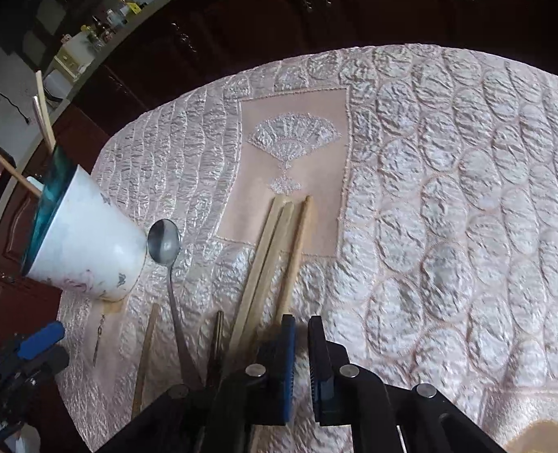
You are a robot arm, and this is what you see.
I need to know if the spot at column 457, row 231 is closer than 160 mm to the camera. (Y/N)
Y
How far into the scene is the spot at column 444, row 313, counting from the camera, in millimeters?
104 mm
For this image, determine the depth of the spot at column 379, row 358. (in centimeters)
10.8 cm
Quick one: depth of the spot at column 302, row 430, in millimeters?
103 mm
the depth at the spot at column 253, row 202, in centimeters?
19.2 cm
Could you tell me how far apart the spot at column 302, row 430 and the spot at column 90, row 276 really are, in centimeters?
21.1 cm
